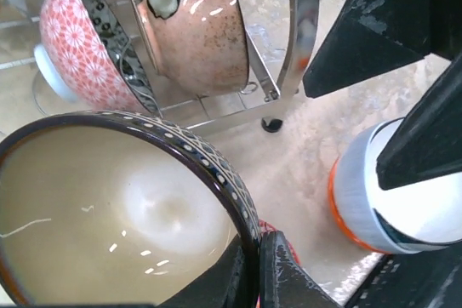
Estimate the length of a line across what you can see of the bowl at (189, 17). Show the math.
Physical size: about 7.4 cm
Edge pixels: (145, 40), (242, 19)
Size in pixels = sqrt((242 - 145)^2 + (40 - 19)^2) = 99 px
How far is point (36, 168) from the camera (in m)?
0.14
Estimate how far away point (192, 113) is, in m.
0.39
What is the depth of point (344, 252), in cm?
37.9
